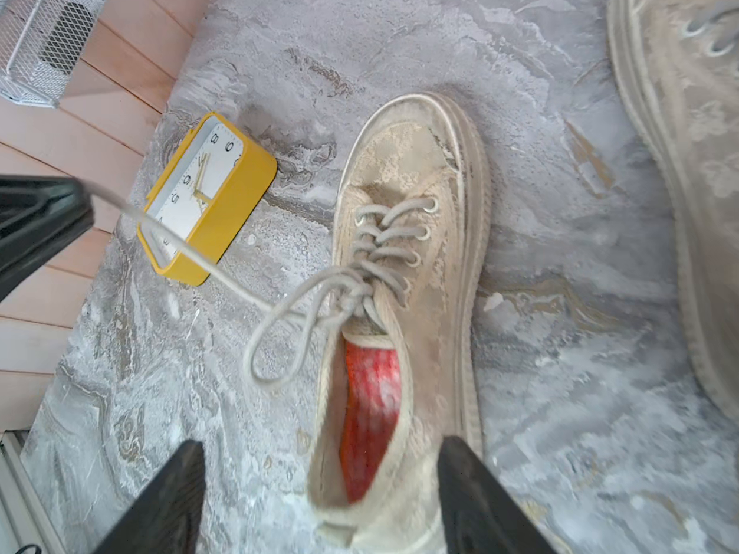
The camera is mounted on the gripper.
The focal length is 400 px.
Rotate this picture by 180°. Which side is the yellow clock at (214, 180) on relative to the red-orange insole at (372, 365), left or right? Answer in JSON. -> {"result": "right"}
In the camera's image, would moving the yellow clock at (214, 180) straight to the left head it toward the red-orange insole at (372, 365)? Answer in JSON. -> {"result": "no"}
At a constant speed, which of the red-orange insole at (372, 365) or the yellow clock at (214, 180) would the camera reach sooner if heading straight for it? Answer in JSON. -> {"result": "the red-orange insole"}
